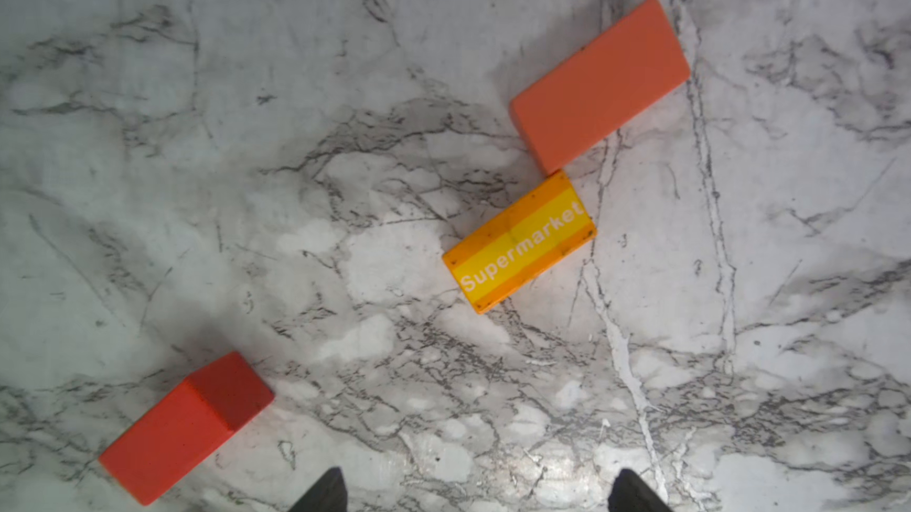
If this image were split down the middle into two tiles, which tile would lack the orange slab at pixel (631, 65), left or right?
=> left
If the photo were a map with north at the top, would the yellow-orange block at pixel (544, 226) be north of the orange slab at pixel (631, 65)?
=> no
